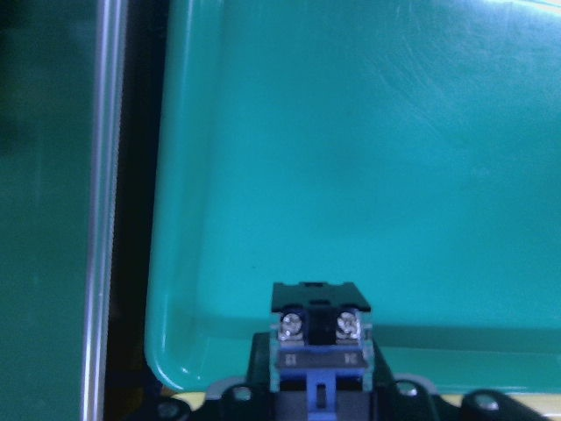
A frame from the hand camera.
What's the depth of point column 248, row 402 in this frame? I need it in cm. Number only. -> 10.9
Of the two, point column 548, row 227 and point column 94, row 391, which one is farther back? -> point column 548, row 227
Between point column 372, row 296 and point column 223, row 108, how far is it? I need it in cm. Number only. -> 12.9
Estimate depth: point column 43, row 341. I need it in cm. Number only. -> 14.2
